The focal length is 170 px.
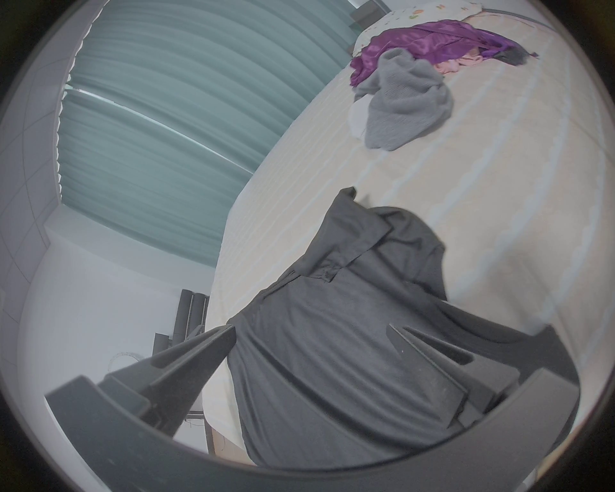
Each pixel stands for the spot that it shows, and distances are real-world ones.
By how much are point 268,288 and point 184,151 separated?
1.543 meters

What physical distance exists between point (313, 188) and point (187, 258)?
2464 mm

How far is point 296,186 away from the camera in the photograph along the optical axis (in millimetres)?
465

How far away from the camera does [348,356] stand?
178mm

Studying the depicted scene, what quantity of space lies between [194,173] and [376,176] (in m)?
1.655

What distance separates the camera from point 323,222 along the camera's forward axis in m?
0.231

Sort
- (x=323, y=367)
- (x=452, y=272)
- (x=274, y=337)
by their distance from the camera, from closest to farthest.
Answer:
(x=452, y=272), (x=323, y=367), (x=274, y=337)

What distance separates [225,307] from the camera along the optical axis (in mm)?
566

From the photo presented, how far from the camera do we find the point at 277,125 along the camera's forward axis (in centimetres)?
115.8

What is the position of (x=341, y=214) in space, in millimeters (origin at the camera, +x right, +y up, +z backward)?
(43, 39, -202)

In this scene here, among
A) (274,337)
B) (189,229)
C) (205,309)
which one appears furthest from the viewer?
(205,309)

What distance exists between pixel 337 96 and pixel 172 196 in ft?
5.726

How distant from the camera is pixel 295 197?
444 mm

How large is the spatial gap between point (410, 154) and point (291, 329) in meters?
0.343

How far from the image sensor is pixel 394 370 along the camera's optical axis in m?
0.134

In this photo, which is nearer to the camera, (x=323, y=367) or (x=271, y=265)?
(x=323, y=367)

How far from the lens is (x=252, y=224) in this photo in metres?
0.660

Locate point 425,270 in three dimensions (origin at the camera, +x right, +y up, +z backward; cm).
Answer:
(12.7, -2.6, -15.4)

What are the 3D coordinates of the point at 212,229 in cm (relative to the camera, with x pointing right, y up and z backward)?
(-112.8, 20.6, -181.6)

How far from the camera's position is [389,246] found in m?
0.194

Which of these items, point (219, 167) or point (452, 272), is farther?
point (219, 167)

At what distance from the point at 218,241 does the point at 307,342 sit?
208.8 cm

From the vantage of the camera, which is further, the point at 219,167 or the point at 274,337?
the point at 219,167
